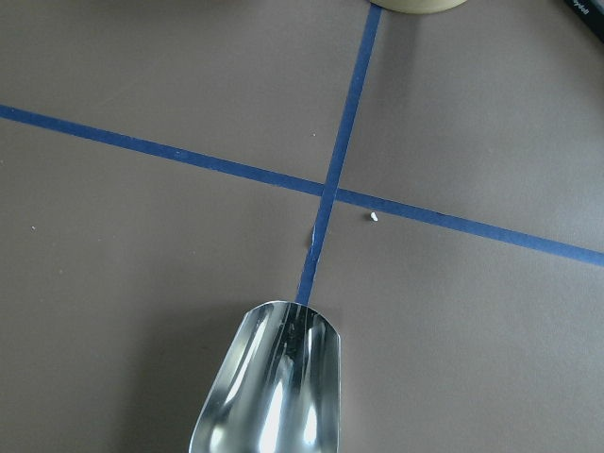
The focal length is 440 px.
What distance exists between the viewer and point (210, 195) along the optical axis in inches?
13.33

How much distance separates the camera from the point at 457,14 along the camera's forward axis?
13.89 inches

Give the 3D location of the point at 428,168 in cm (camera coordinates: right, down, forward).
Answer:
(9.8, -4.4, 34.1)

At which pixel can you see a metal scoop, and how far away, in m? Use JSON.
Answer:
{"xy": [274, 387], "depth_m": 0.306}

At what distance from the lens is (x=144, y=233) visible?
336 mm

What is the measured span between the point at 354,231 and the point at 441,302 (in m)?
0.085

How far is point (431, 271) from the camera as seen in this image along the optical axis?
0.333 m

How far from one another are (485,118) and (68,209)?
33.3 centimetres

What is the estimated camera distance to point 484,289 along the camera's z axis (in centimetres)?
33.2

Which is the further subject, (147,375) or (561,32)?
(561,32)

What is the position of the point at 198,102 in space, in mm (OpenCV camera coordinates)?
(-83, -97, 345)

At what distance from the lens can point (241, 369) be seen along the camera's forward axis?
0.994 feet

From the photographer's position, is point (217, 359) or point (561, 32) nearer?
point (217, 359)

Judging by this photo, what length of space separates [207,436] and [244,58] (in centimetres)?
28.1

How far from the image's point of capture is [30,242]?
0.335 metres

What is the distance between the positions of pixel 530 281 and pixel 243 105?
261 mm

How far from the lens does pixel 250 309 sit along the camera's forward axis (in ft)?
1.084

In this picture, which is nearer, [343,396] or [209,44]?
[343,396]
